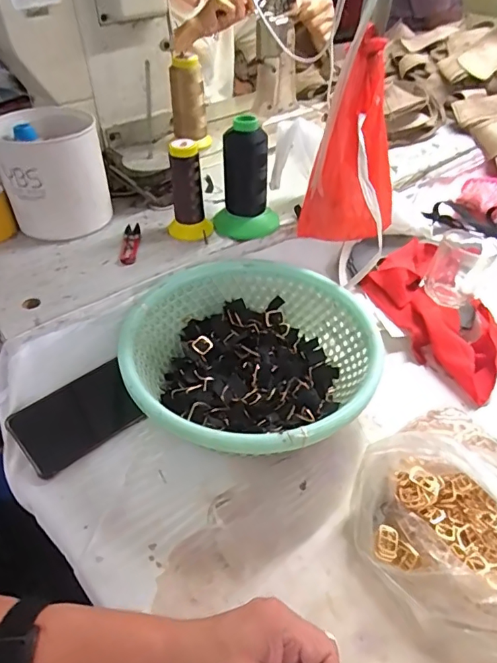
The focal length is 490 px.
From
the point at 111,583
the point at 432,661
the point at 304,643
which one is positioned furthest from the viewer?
the point at 111,583

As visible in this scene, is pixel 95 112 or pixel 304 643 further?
pixel 95 112

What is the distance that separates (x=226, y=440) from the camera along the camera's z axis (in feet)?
1.349

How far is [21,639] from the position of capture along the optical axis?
0.972 feet

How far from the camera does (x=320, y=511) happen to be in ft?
1.502

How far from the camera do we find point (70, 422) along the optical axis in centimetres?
50.8

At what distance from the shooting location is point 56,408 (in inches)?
19.96

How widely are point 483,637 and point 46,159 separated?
25.35 inches

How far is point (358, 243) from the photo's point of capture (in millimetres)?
736

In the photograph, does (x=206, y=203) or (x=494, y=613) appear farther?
(x=206, y=203)

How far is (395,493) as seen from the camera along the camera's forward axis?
17.33 inches

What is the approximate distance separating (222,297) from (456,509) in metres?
0.352

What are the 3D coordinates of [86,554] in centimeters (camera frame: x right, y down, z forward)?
(-14.4, 19.9, 42.7)

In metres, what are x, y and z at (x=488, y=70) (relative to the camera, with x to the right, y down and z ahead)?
(0.451, -0.489, 0.943)

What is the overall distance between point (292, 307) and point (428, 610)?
14.06 inches

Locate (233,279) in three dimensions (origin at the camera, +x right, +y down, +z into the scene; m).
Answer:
(-0.019, -0.063, 0.609)

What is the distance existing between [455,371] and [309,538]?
0.890 ft

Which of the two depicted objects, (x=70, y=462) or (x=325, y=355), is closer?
(x=70, y=462)

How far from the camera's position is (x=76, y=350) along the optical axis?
21.11 inches

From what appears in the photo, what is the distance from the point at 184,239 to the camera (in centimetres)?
63.7

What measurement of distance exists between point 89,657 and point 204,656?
0.072 m

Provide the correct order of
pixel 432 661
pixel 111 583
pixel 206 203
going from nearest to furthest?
1. pixel 432 661
2. pixel 111 583
3. pixel 206 203

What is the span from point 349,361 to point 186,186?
11.60 inches
